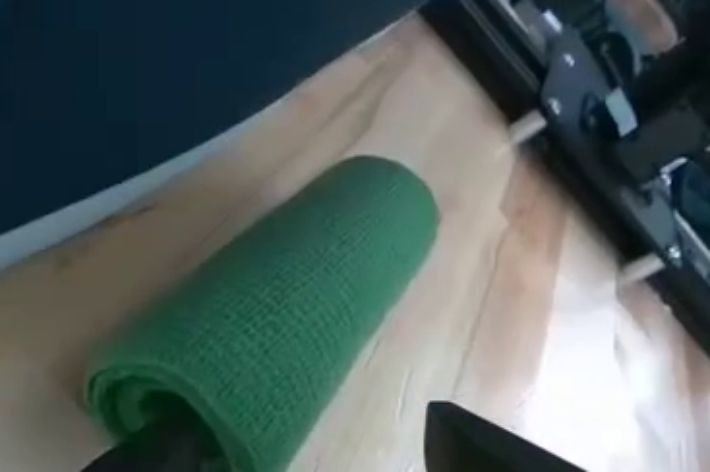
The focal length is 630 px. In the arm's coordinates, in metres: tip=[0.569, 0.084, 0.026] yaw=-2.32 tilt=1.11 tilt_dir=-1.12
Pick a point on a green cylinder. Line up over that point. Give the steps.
Green cylinder: at (271, 325)
Where the gripper would land: (313, 436)
Gap right in the image ≈ -0.012 m
Gap up in the image ≈ 0.016 m
Image right, in the arm's axes = (cos(yaw), sin(yaw)) = (cos(-2.32), sin(-2.32)) = (-0.681, -0.732)
Image up, in the arm's axes = (-sin(yaw), cos(yaw)) = (0.732, -0.681)
Move = gap right · image right + gap up · image up = -0.012 · (-0.681, -0.732) + 0.016 · (0.732, -0.681) = (0.020, -0.002) m
Target = tip + move = (0.569, 0.084) + (0.020, -0.002) = (0.589, 0.082) m
Distance to move = √(0.020² + (-0.002)²) = 0.02010 m
Lined up before moving (within 0.02 m)? 0.02010 ≥ 0.02, so no
